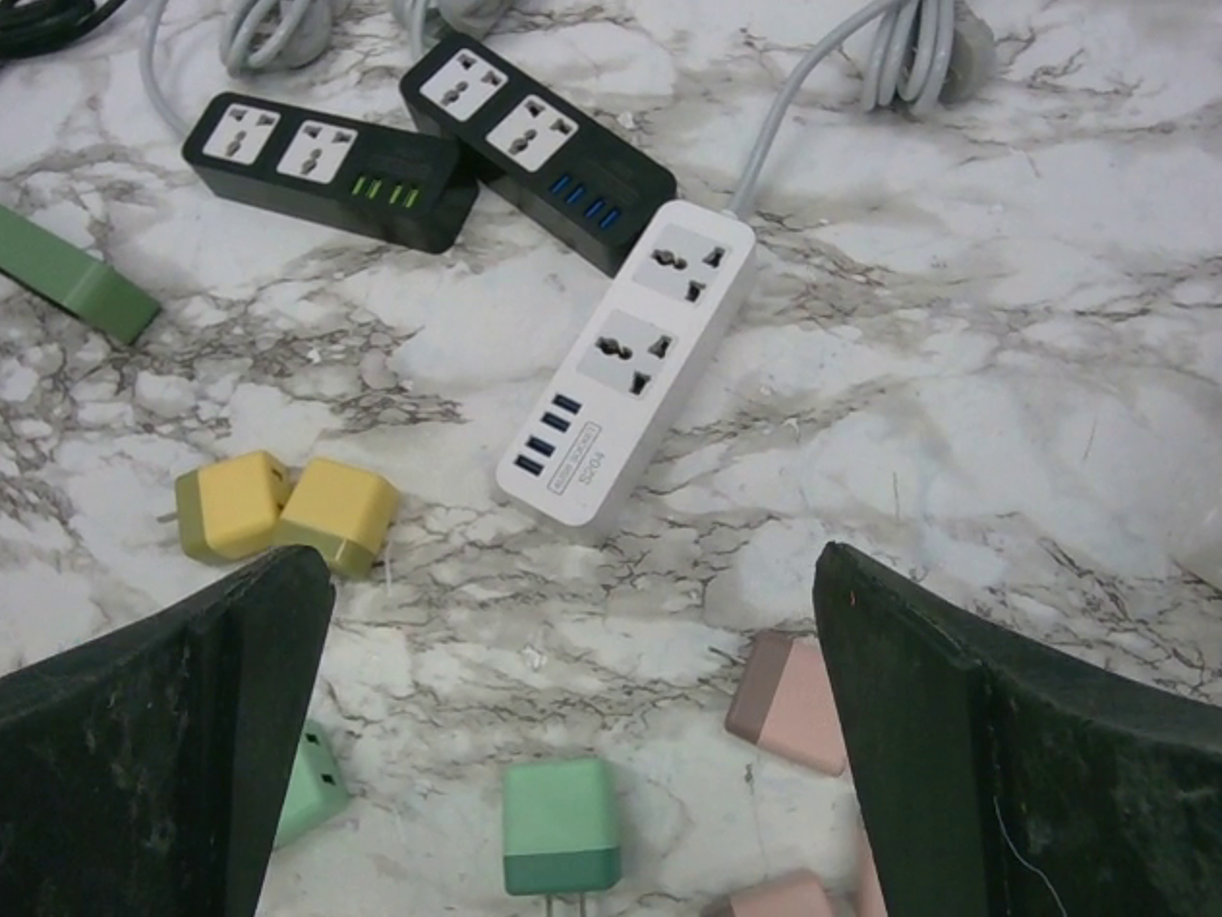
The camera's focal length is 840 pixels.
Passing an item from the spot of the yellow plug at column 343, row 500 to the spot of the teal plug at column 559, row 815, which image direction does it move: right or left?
Right

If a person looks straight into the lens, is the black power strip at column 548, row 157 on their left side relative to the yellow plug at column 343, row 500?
Yes

